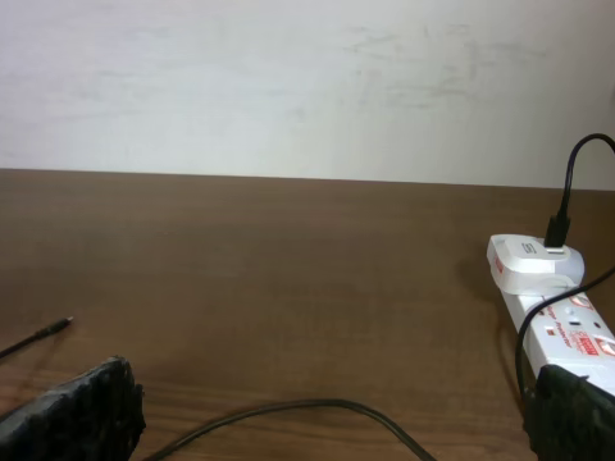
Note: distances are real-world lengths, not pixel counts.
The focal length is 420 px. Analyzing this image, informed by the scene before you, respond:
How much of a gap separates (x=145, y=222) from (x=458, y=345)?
38.8 centimetres

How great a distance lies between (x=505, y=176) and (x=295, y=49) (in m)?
0.346

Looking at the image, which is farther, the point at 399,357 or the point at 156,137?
the point at 156,137

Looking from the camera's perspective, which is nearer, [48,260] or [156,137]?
[48,260]

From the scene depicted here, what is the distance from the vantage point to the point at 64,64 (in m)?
0.592

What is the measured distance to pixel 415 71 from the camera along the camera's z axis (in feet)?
1.757

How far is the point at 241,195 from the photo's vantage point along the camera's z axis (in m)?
0.587

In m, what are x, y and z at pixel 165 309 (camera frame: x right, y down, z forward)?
(-0.125, 0.070, 0.380)

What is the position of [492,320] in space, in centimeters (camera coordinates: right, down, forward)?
(16.3, 7.9, 35.4)

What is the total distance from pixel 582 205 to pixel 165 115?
1.956 feet

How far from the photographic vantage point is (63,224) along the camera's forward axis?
522mm

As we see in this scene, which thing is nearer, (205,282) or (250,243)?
(205,282)

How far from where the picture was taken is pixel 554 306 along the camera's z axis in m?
0.324

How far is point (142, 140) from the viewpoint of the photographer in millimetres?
632

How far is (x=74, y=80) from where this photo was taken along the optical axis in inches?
23.63

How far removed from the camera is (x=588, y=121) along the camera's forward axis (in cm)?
53.5

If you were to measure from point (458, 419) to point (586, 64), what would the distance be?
1.589 ft
